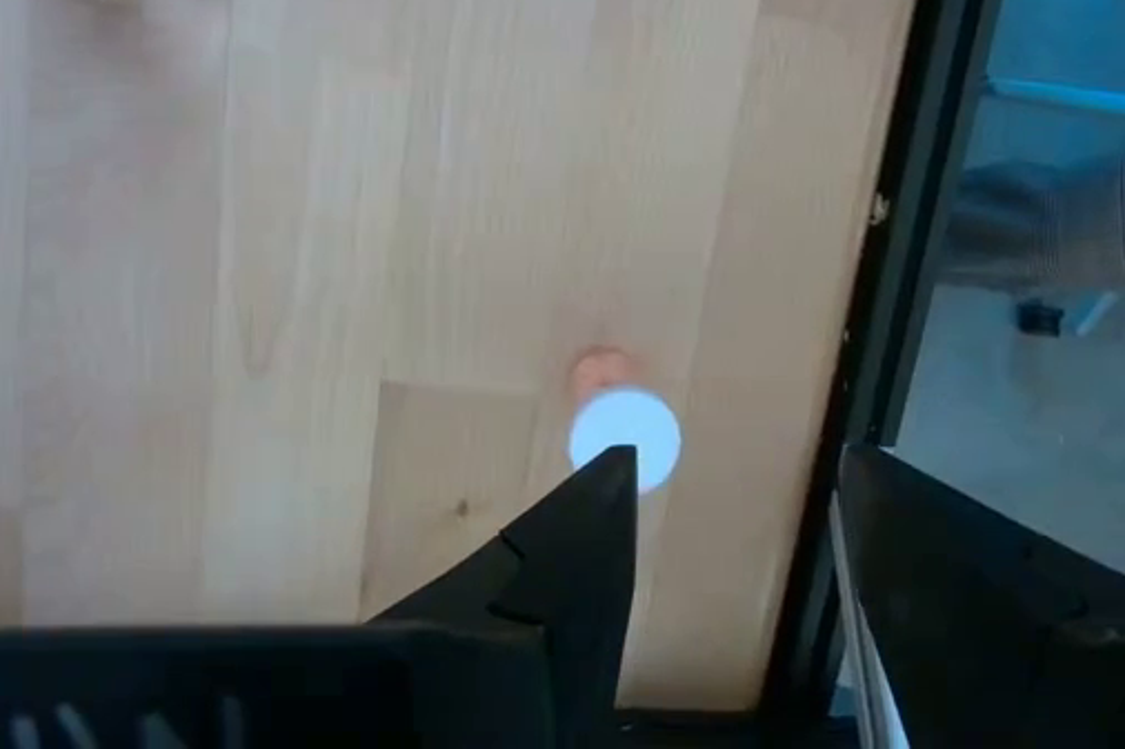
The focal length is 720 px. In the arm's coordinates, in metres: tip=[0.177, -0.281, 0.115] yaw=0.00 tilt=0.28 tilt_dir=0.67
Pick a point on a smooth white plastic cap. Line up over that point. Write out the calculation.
Smooth white plastic cap: at (625, 416)
Where the gripper would land: (656, 394)
Error right in the image ≈ -0.008 m
Error up in the image ≈ -0.005 m
Image right, in the arm's axes = (cos(yaw), sin(yaw)) = (cos(0.00), sin(0.00)) = (1.000, 0.000)
Image up, in the arm's axes = (-sin(yaw), cos(yaw)) = (0.000, 1.000)
Move = error right × image right + error up × image up = -0.008 × (1.000, 0.000) + (-0.005) × (0.000, 1.000) = (-0.008, -0.005) m
New position = tip + move = (0.177, -0.281) + (-0.008, -0.005) = (0.169, -0.286) m
Length of the move = √((-0.008)² + (-0.005)²) = 0.009 m
Lined up before the move (within 0.02 m)? 0.009 < 0.02, so yes
